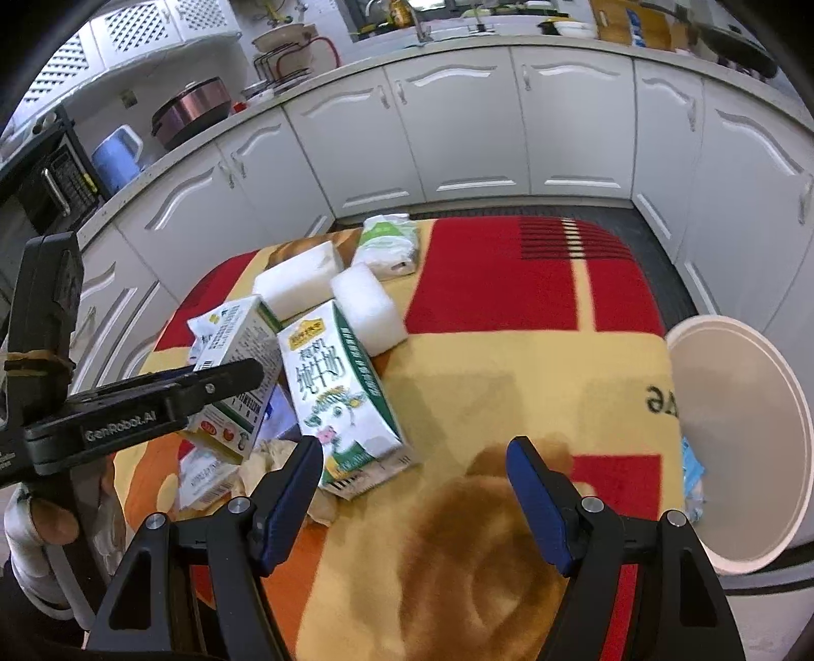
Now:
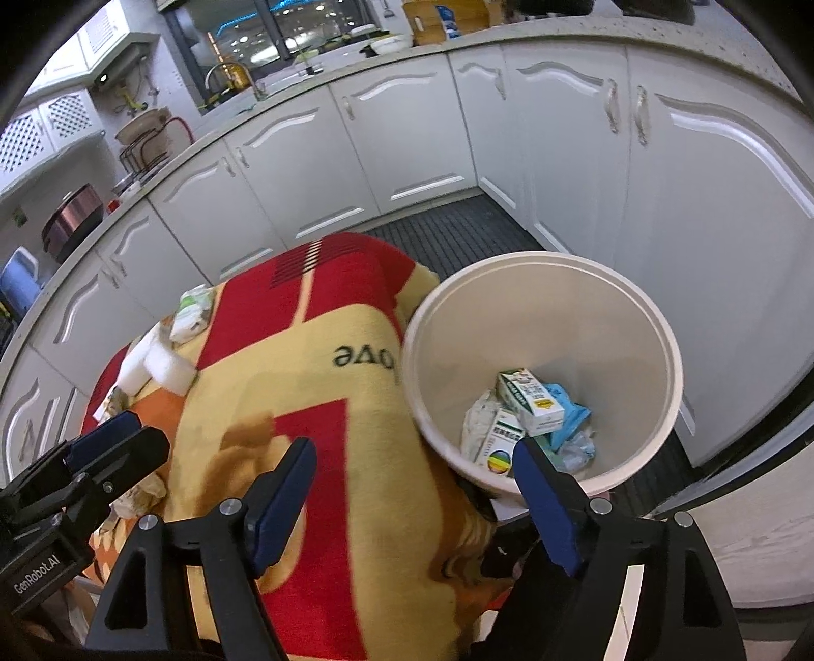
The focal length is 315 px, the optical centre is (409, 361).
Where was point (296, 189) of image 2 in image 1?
[451, 142]
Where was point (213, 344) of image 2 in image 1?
[432, 303]
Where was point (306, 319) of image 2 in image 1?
[598, 328]
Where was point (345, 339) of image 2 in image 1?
[654, 377]
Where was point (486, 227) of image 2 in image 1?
[633, 245]
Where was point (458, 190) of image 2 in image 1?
[610, 197]
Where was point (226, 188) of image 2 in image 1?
[375, 119]
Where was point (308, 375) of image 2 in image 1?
[616, 410]
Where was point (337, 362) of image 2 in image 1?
[650, 406]
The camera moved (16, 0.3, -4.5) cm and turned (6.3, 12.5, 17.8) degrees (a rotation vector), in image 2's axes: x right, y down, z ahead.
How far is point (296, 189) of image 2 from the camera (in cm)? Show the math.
In image 1: (451, 142)
Lens distortion: too large to triangulate
Depth by eye: about 111.0 cm
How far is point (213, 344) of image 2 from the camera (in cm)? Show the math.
In image 1: (432, 303)
Lens distortion: too large to triangulate
Depth by eye: about 28.0 cm
